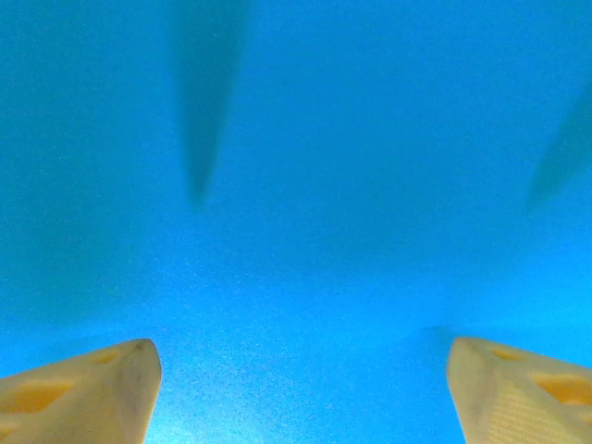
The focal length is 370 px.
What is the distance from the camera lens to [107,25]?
7.2 centimetres

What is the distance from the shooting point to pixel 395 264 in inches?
3.73

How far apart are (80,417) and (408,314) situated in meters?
0.080

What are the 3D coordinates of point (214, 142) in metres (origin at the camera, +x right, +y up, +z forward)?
(-0.019, 0.018, 0.082)

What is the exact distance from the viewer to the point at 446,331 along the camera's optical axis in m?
0.104

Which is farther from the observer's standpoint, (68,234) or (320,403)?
(320,403)

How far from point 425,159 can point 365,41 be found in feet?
0.095

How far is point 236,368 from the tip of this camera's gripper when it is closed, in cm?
2.9

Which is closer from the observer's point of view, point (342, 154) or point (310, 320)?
point (342, 154)

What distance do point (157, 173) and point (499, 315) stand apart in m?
0.099

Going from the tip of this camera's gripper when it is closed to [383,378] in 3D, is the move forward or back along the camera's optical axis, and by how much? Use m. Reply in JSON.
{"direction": "forward", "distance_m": 0.019}

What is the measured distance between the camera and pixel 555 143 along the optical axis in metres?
0.081

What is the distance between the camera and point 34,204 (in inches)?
3.50

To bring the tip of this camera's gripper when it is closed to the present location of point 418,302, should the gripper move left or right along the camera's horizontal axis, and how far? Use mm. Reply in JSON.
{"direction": "right", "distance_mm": 32}

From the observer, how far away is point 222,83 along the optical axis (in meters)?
0.076

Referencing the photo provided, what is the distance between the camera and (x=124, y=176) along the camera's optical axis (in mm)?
85

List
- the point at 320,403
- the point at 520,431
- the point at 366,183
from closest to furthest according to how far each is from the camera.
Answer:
the point at 520,431, the point at 366,183, the point at 320,403

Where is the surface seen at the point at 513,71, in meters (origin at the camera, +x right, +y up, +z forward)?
(0.045, 0.031, 0.074)

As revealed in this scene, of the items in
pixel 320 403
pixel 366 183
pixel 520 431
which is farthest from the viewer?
pixel 320 403

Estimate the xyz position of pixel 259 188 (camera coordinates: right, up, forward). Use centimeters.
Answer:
(-0.9, 0.8, 8.6)

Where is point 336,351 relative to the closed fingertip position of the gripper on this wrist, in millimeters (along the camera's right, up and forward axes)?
(10, -4, 14)

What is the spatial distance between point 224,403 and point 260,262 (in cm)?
5.6

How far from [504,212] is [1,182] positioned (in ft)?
0.400

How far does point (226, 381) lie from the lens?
0.114m

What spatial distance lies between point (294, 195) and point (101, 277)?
5.8 centimetres

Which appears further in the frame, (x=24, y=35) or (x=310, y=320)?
(x=310, y=320)

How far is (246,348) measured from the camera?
0.354 ft
